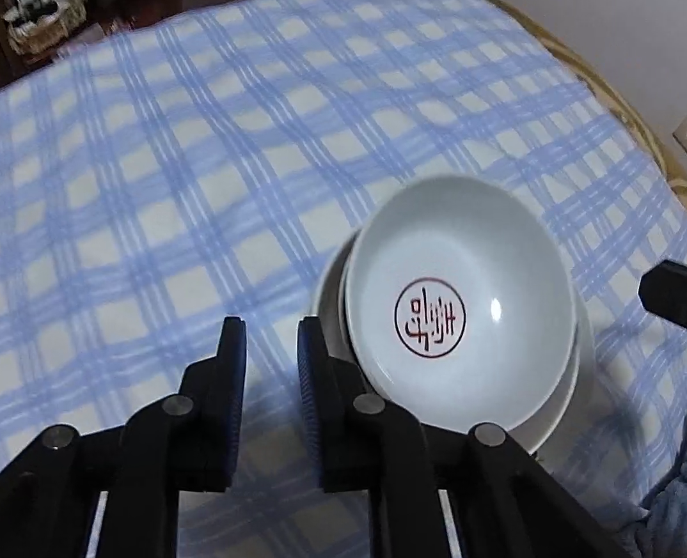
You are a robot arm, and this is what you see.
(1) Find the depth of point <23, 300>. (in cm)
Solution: I'd say 20.6 cm.
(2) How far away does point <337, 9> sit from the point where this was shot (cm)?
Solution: That's 38.0 cm.
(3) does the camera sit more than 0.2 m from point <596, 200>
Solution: Yes.
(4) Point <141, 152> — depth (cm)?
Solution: Roughly 26.4 cm.
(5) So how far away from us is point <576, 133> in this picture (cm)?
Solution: 35.5 cm or so.
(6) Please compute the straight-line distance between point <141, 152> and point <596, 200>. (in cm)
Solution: I'd say 40.3 cm.
